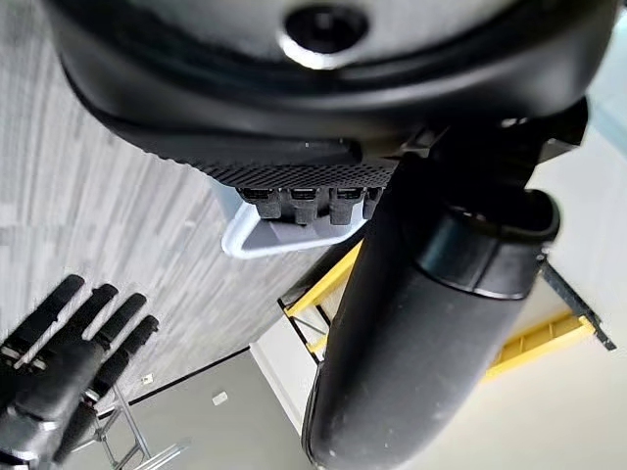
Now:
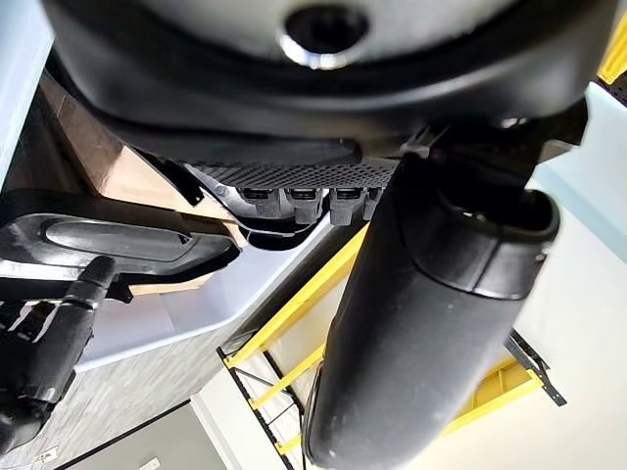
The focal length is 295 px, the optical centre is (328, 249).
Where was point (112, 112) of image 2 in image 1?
on the gripper
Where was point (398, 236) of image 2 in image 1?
on the gripper
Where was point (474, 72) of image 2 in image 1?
on the gripper
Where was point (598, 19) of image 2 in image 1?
on the gripper
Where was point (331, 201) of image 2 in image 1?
on the gripper
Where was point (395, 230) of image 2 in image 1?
on the gripper
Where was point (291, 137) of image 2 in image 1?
on the gripper
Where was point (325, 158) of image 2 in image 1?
on the gripper
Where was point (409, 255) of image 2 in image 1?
on the gripper
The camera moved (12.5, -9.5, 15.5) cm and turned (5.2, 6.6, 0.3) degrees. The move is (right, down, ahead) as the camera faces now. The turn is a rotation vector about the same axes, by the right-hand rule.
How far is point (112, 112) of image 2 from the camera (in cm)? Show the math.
Match in image 1: it moves with the camera, so can't triangulate
Estimated depth ≈ 5.5 cm
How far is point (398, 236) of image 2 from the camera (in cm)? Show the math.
Match in image 1: it moves with the camera, so can't triangulate
Estimated depth ≈ 6.3 cm
